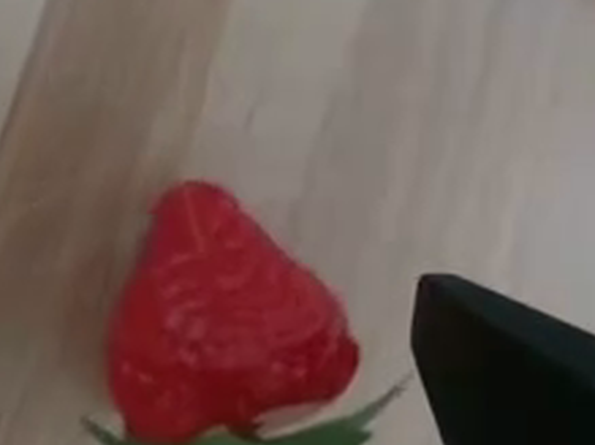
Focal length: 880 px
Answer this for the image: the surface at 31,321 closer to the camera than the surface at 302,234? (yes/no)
yes
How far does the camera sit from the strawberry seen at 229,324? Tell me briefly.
It's about 10.5 cm away.
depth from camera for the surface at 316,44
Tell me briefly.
Around 13.3 cm.
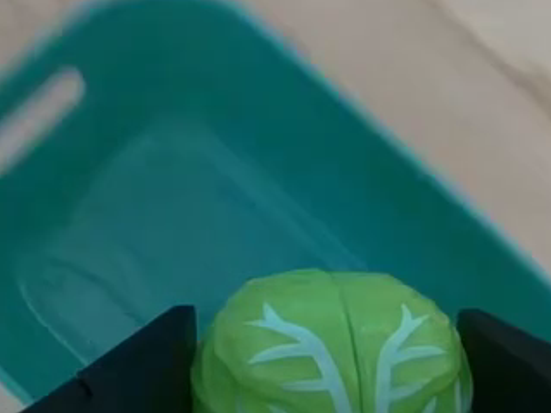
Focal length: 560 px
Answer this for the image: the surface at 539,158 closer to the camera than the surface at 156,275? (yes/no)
no
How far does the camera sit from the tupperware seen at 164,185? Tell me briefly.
It's about 18.0 cm away.
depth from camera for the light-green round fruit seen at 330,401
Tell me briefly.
Around 8.4 cm.
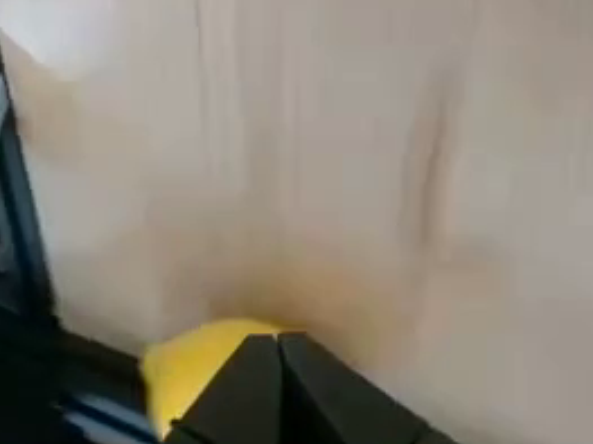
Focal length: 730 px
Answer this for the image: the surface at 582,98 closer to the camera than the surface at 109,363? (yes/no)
yes
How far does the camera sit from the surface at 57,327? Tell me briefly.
It's about 24.6 cm away.
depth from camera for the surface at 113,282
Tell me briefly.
Around 22.5 cm.
